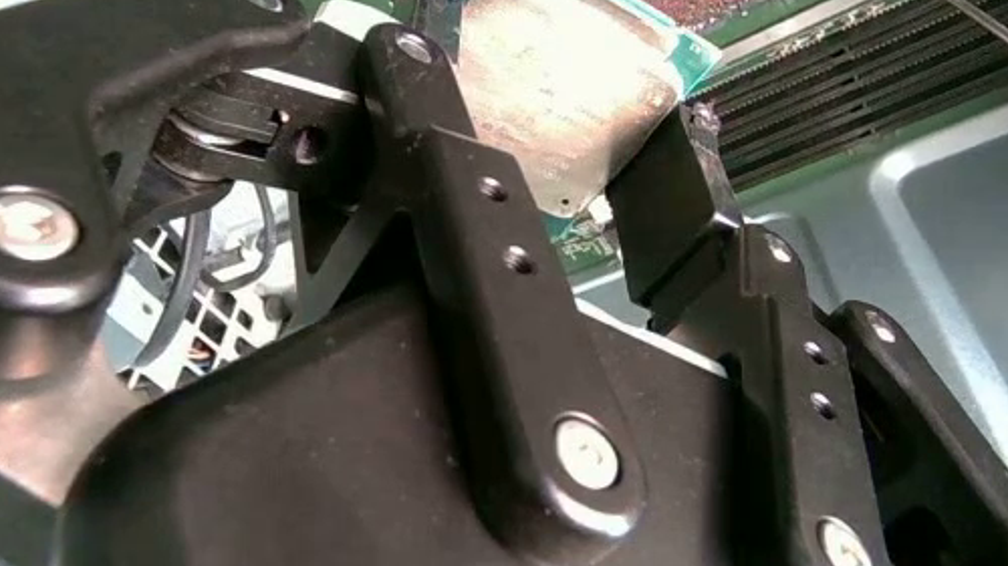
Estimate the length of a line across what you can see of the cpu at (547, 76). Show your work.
Real span ≈ 4.2 cm
Opposite edges: (460, 21), (643, 137)
Span in pixels = √((643 - 460)² + (137 - 21)²) = 217 px
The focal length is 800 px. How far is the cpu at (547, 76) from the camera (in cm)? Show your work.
Depth = focal length · real span / span in pixels = 800 · 4.2 / 217 = 15.5 cm
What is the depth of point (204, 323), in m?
0.281
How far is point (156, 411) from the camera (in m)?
0.063
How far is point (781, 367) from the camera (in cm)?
9.7
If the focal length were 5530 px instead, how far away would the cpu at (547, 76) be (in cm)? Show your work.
Depth = focal length · real span / span in pixels = 5530 · 4.2 / 217 = 107.0 cm
